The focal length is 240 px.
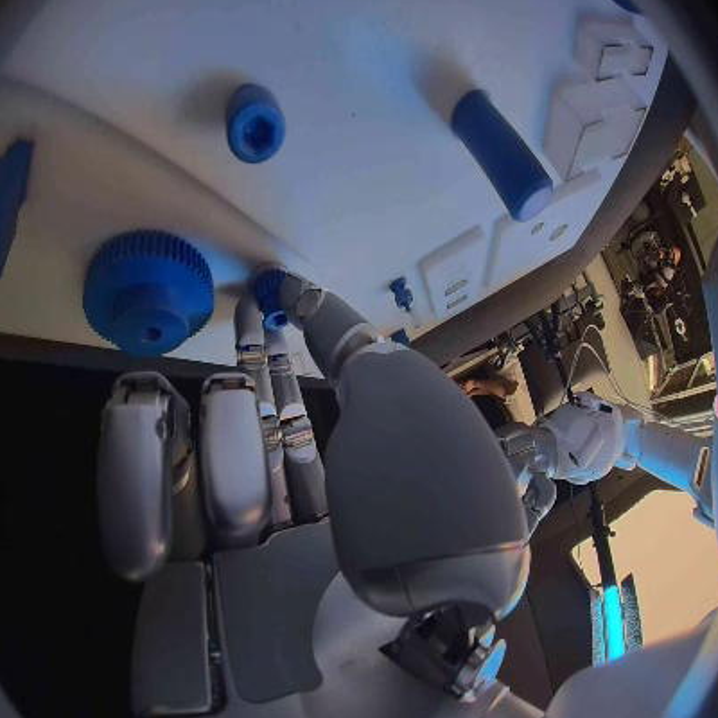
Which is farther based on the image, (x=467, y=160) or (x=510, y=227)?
(x=510, y=227)

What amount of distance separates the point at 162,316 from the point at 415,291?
197mm

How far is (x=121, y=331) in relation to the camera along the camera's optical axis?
7.0 centimetres

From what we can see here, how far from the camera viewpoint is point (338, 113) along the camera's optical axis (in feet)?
0.21

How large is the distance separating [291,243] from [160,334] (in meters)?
0.07

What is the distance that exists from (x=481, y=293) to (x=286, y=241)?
0.825 feet

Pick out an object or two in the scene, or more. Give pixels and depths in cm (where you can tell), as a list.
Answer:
- blue cylinder (501, 151): 6.2 cm
- board (361, 58)
- blue gear (146, 293): 7.2 cm
- blue peg (255, 121): 4.4 cm

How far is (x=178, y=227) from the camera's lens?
0.245 feet

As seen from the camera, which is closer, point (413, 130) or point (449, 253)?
point (413, 130)

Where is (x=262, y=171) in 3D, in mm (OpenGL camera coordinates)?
(-32, 53, -71)

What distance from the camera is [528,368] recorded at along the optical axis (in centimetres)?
126.2

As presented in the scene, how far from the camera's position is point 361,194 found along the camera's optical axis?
0.338 ft

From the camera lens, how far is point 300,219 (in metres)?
0.10

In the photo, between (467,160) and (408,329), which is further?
(408,329)

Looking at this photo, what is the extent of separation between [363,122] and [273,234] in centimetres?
5.5

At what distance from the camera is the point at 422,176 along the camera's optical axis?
0.10 metres

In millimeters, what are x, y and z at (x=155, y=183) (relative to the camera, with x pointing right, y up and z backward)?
(-67, 50, -56)

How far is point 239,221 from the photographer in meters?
0.09
